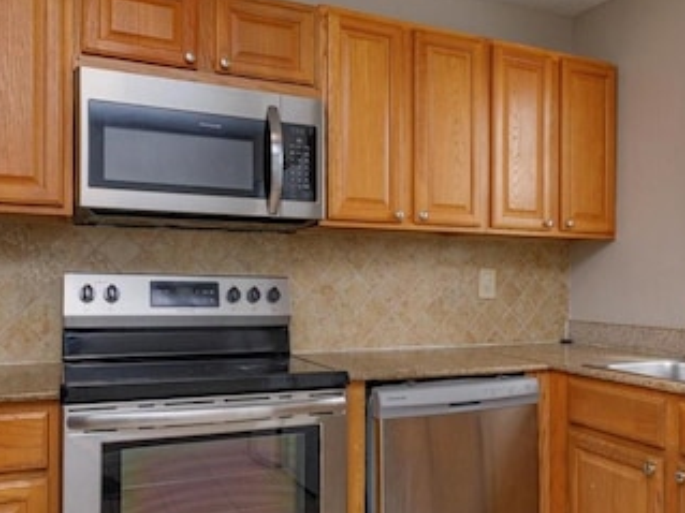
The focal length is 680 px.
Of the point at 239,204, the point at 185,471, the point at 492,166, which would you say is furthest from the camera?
the point at 492,166

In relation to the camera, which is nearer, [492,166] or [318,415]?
[318,415]

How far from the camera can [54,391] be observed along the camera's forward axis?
5.90 ft

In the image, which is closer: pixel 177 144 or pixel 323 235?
pixel 177 144

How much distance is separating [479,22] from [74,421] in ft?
7.79

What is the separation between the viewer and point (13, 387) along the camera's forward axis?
183 cm

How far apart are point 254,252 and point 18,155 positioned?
0.86 metres

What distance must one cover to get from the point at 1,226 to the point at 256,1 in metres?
1.11

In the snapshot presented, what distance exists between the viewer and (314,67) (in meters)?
2.42

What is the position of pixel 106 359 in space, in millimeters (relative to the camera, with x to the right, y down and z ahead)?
(-767, 344, 2277)

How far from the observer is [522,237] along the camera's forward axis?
2.85 meters

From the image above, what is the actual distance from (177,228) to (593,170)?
176 cm

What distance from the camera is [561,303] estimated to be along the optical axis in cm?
321

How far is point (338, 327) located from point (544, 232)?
95 centimetres

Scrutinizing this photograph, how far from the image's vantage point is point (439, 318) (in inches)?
116

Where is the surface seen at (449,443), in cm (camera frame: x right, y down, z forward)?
(35, 61, 215)

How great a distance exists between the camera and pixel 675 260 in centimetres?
264

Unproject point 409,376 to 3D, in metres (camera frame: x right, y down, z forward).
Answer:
(0.22, 0.39, 2.15)

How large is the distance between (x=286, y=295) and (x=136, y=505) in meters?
0.97

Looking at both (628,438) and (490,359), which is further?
(490,359)

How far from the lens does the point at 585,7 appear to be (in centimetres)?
316

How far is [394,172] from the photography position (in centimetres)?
251

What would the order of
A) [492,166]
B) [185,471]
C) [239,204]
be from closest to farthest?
[185,471], [239,204], [492,166]
